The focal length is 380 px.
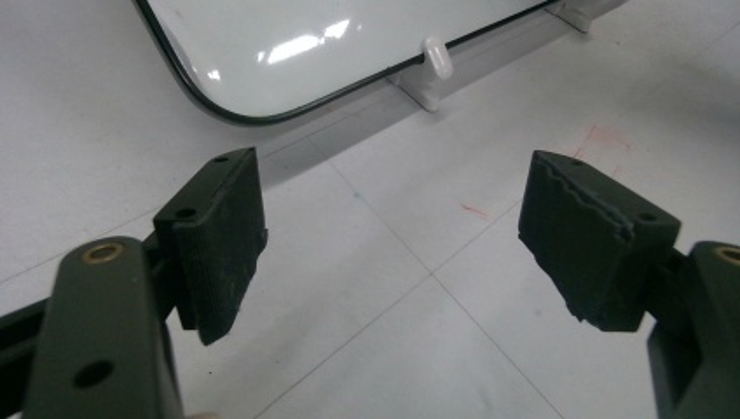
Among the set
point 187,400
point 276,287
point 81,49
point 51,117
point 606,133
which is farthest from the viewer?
point 606,133

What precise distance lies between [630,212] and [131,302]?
94 mm

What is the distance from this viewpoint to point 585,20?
285 mm

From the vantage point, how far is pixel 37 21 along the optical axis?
0.688 ft

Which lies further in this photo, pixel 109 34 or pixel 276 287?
pixel 109 34

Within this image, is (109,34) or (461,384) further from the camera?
(109,34)

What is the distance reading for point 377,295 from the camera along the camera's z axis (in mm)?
152

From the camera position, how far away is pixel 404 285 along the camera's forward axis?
0.514 feet

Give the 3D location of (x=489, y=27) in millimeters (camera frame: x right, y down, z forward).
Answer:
(69, -105, 217)

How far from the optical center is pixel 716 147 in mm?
240

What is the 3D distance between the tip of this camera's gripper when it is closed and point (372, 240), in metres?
0.06

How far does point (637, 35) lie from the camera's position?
0.30 metres

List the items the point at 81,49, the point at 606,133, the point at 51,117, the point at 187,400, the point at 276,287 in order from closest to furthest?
the point at 187,400, the point at 276,287, the point at 51,117, the point at 81,49, the point at 606,133

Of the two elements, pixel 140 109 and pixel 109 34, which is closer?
pixel 140 109

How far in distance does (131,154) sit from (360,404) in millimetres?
146

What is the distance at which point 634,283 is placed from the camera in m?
0.08

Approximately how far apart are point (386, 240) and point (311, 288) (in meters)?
0.04

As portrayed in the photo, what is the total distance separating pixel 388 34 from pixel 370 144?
5.3cm

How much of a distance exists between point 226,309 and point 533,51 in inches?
10.68

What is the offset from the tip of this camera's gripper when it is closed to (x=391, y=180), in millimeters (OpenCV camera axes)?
(6, -10, 78)

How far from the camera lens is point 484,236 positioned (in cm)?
17.5

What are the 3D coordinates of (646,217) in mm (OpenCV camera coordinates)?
(55, 1, 75)

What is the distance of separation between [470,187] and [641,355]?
101 mm

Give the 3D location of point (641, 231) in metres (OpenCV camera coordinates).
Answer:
(0.052, 0.004, 0.072)

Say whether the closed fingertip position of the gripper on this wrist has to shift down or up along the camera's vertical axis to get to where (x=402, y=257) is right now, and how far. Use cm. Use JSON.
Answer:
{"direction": "down", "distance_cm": 2.5}

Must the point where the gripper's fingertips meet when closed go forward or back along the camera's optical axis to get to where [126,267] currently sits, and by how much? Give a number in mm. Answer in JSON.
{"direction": "back", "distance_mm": 40}

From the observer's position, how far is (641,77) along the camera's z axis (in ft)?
0.89
